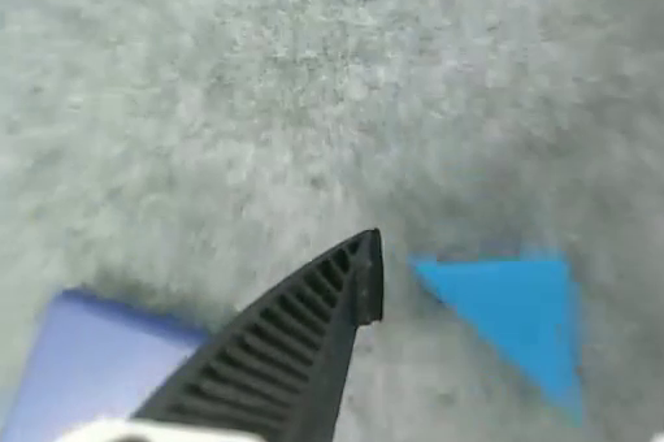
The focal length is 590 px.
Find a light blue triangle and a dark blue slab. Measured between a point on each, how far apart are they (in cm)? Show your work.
Light blue triangle: pixel (513, 316), depth ≈ 13.5 cm
Dark blue slab: pixel (79, 373), depth ≈ 12.7 cm
Difference across the image ≈ 9.5 cm
Depth difference = 13.5 − 12.7 = 0.8 cm
Distance = √(difference across the image² + depth difference²) = √(9.5² + 0.8²) = 9.5 cm
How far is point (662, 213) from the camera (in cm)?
14.2
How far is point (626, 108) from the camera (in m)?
0.144
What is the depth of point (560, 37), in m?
0.145
